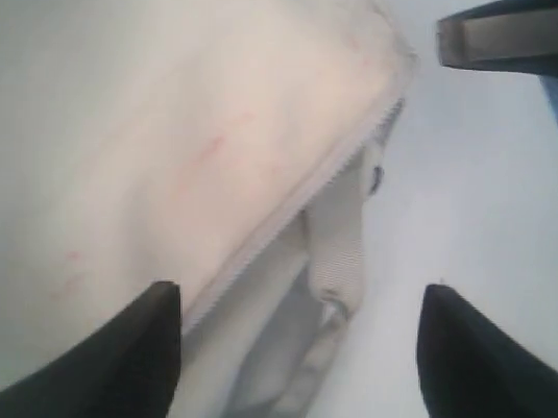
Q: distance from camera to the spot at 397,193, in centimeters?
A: Maybe 41.6 centimeters.
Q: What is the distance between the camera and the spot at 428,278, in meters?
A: 0.413 meters, roughly.
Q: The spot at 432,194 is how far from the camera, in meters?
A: The camera is 0.442 meters from the spot at 432,194.
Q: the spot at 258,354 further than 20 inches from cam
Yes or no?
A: No
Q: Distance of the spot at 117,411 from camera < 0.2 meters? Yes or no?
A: Yes
